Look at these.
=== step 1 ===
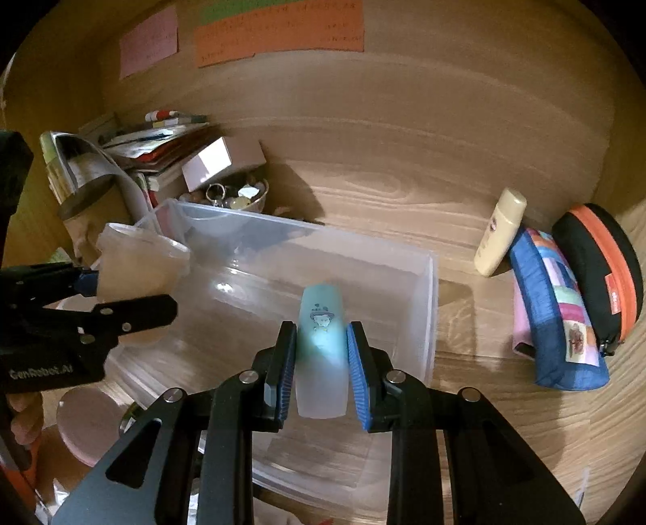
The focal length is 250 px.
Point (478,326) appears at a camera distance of 200 millimeters.
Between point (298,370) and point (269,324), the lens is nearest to point (298,370).
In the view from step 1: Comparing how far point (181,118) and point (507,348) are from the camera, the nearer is point (507,348).
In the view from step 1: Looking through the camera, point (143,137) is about 205 millimeters away.
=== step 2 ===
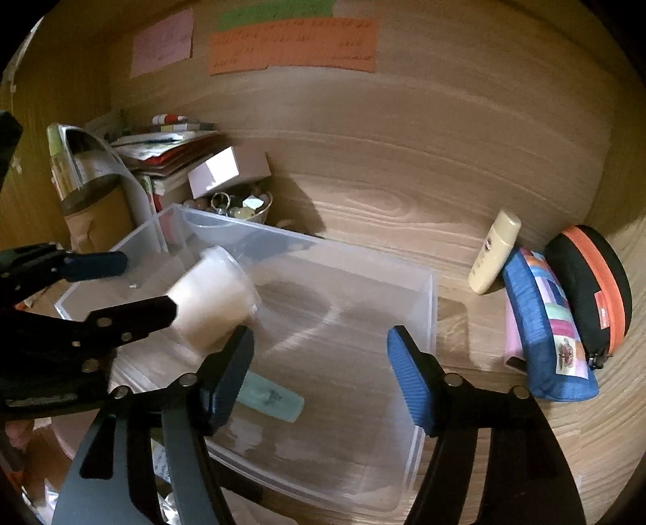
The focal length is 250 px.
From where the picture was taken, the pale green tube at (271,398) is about 149 millimeters away.
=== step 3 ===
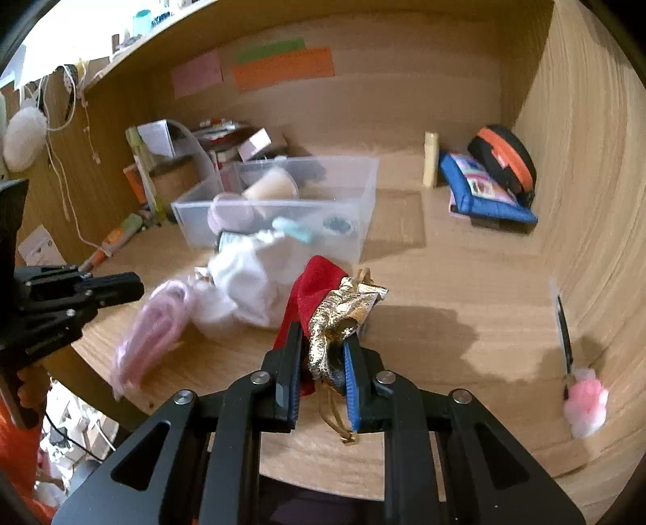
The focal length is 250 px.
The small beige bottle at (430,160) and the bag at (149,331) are 455 millimeters apart.
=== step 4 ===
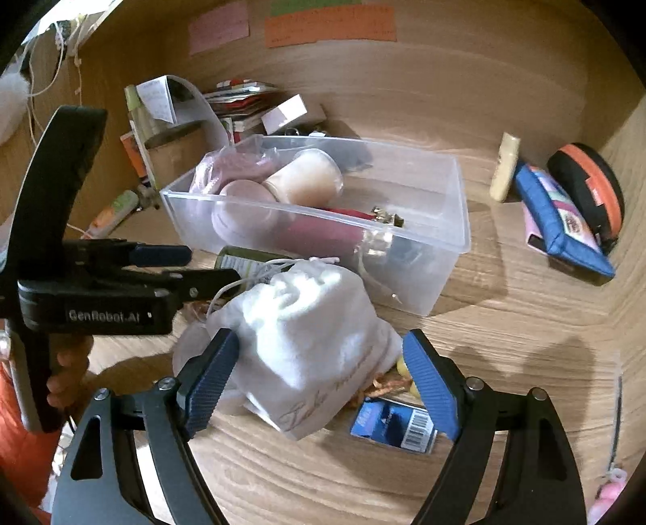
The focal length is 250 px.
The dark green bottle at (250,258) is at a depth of 161 millimeters.
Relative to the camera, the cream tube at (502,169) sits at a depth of 255 millimeters.
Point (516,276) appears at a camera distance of 191 millimeters.
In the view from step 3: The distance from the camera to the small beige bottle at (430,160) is 372 millimeters.
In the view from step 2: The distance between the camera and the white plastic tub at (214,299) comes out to 161 millimeters.
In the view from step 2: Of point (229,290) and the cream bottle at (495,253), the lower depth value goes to point (229,290).
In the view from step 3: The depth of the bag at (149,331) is 159 millimeters.
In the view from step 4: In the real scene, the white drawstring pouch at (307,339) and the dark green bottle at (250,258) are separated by 76 millimeters, point to point.
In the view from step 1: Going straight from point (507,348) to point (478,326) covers 39 millimeters.
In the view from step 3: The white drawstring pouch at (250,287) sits 185 millimeters from the camera.
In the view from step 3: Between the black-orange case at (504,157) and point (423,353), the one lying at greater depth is the black-orange case at (504,157).
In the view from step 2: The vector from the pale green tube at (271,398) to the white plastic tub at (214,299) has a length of 78 millimeters.
